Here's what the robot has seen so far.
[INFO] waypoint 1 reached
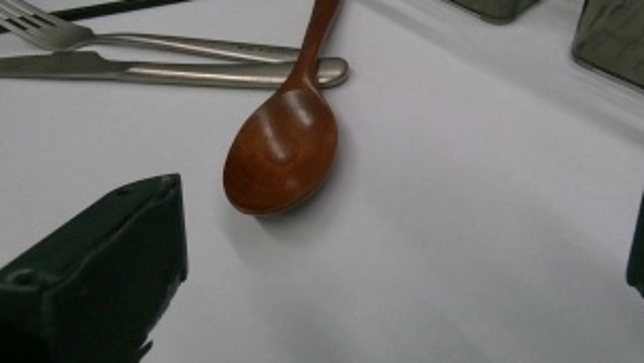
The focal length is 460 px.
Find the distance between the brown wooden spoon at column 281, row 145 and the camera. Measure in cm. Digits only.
17.7
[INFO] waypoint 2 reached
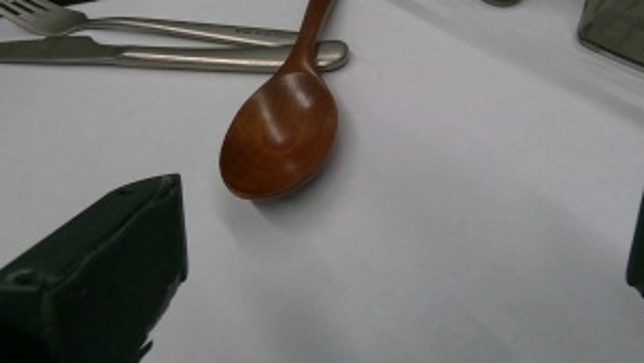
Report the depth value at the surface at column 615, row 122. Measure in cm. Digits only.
16.2
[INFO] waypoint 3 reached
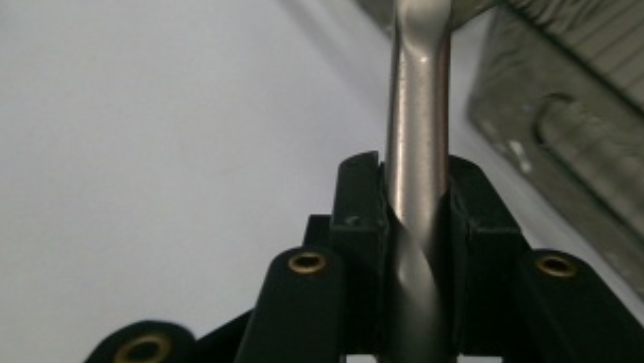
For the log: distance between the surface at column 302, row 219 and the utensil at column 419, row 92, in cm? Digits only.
10.9
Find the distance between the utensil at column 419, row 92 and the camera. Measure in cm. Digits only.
9.3
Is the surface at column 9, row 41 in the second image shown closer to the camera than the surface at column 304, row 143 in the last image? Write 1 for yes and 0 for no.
0
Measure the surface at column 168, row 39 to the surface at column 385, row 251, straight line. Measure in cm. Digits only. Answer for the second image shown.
16.3
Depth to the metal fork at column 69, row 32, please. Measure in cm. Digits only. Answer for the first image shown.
26.6
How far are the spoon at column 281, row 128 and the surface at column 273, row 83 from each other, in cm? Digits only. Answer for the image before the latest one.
2.3
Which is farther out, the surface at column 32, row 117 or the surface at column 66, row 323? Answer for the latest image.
surface at column 32, row 117
